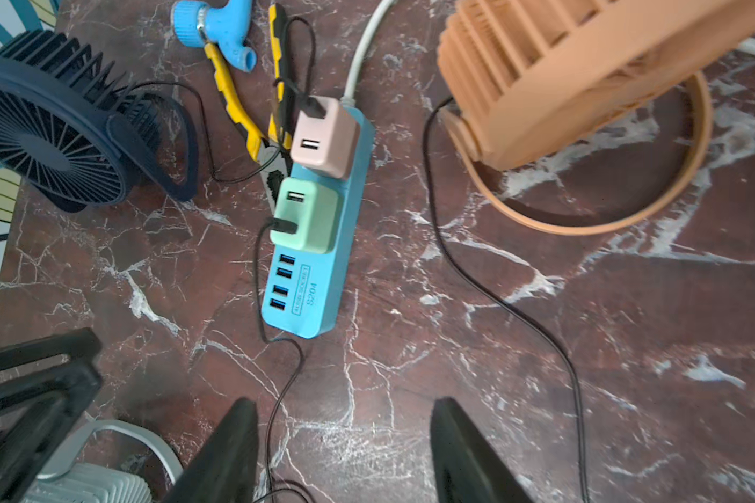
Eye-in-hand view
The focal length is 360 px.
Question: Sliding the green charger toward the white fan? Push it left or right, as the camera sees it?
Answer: left

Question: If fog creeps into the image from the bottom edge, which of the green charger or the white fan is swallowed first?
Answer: the white fan

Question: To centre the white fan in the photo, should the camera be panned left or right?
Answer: left

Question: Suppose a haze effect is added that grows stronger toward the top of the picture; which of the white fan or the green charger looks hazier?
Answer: the green charger

